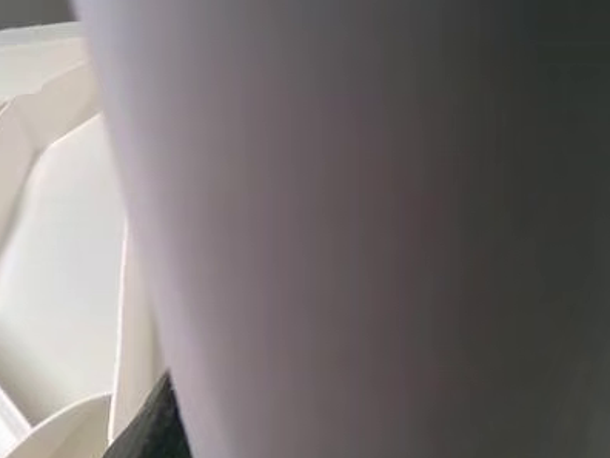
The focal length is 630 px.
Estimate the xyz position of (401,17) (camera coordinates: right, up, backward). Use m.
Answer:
(0.007, 0.014, -0.043)

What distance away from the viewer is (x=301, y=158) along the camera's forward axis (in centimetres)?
4.8

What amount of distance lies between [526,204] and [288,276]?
19mm

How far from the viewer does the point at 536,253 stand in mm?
46

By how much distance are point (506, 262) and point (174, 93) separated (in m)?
0.030

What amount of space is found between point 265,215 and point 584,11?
27mm

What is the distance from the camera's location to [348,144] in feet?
0.151

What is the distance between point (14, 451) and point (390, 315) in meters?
0.100

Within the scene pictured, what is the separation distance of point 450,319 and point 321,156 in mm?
16

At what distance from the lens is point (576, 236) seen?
1.81 inches

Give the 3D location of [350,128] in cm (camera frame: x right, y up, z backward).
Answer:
(0.3, 0.7, -4.6)

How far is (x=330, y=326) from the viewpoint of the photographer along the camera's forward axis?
52 mm

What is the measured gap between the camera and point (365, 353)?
5.2 cm

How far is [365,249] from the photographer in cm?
4.8

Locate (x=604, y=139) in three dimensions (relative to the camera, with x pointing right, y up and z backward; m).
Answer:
(0.021, 0.006, -0.044)

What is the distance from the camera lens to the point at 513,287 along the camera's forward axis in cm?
4.8

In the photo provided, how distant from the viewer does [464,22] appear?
0.042 m
